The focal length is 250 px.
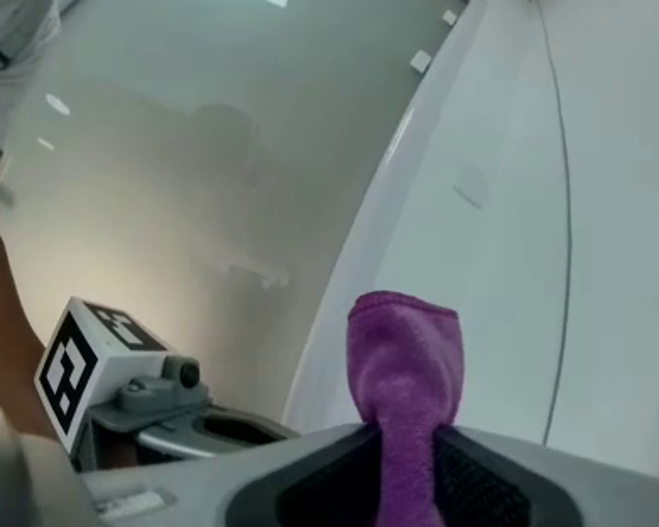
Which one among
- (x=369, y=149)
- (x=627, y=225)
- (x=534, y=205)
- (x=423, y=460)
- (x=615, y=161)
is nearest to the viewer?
(x=423, y=460)

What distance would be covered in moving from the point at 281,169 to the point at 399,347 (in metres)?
0.47

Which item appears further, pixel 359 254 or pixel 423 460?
pixel 359 254

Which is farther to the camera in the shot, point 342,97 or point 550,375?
point 342,97

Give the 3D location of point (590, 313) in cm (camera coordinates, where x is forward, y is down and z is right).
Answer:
(23.3, 6.3, 36.4)

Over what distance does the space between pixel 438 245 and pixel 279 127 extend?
0.41 metres

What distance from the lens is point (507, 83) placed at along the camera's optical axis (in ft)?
2.10

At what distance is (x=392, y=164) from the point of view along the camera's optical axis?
50.6 centimetres

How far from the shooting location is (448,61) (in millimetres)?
584

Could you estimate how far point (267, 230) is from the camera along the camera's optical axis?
488mm

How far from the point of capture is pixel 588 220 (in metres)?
0.28

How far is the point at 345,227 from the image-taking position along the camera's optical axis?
509 millimetres

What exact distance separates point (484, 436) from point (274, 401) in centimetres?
45.1

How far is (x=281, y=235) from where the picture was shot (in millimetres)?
490

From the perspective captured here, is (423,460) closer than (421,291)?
Yes

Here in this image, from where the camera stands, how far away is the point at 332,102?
0.54 meters

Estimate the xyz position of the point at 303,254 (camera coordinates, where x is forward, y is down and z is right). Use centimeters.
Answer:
(49.2, -1.7, -4.9)

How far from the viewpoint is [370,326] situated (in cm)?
11.1

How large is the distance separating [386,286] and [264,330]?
0.24m

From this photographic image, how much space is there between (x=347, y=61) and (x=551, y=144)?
0.52 meters

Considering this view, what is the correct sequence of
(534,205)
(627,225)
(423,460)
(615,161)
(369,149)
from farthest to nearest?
(369,149), (534,205), (615,161), (627,225), (423,460)

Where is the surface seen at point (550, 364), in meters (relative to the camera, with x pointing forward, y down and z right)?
(0.266, 0.149, 0.322)

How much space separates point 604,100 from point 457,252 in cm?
50.9
